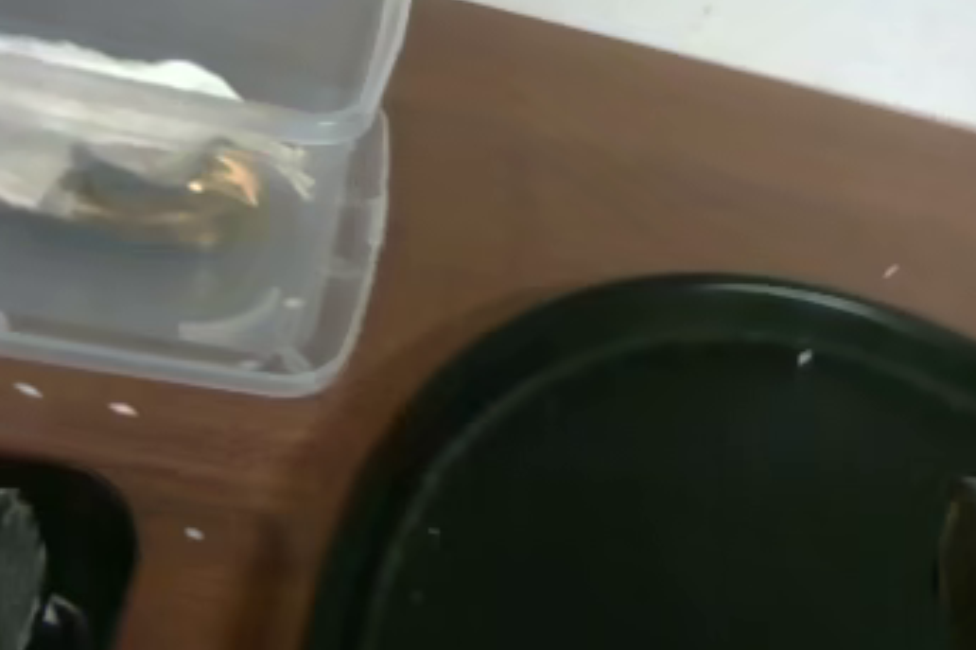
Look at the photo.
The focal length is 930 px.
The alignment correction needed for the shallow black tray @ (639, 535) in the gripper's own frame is 4.4 cm right and 14.8 cm down.
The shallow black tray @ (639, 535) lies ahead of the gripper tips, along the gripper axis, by 14.5 cm.
